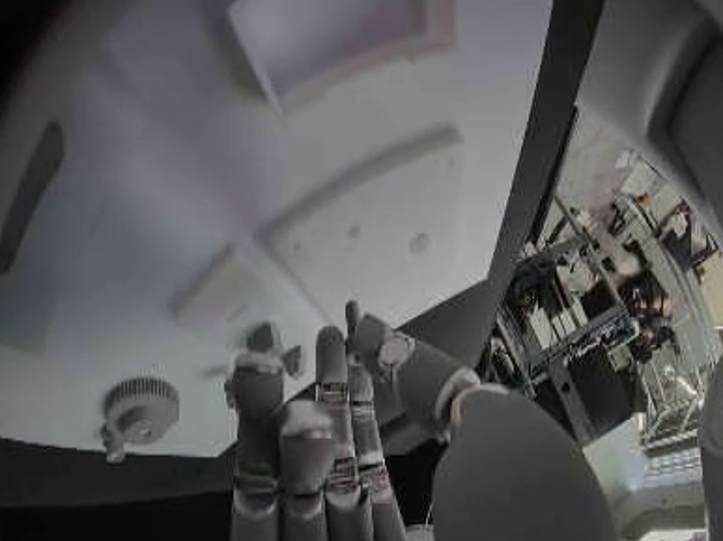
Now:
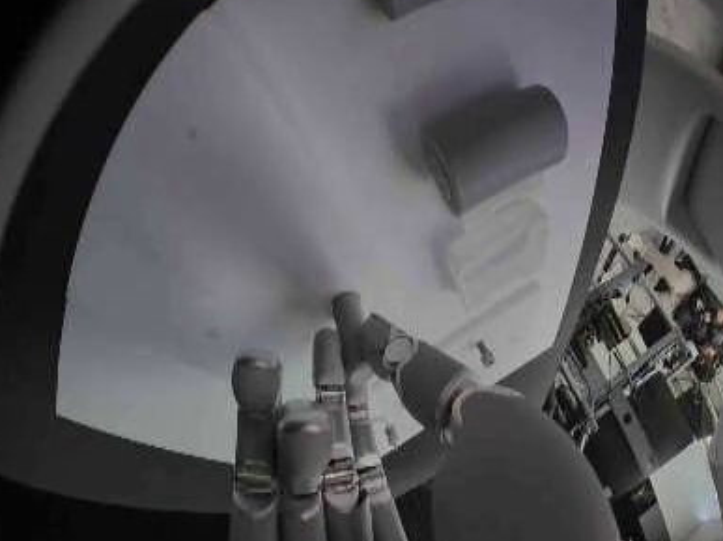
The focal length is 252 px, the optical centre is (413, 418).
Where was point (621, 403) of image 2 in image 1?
[559, 372]
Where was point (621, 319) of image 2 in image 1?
[564, 288]
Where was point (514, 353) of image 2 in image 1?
[427, 275]
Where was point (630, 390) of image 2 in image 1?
[569, 360]
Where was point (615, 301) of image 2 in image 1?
[560, 267]
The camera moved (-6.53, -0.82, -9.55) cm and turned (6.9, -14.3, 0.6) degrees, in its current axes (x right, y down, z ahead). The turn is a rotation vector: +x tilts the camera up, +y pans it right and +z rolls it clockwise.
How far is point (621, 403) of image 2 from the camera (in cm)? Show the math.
Same point in image 1: (559, 372)
Lens distortion: too large to triangulate
Estimated depth ~ 94.9 cm
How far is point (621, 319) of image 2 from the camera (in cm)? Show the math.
Same point in image 1: (564, 288)
Lens distortion: too large to triangulate
Estimated depth ~ 101.0 cm
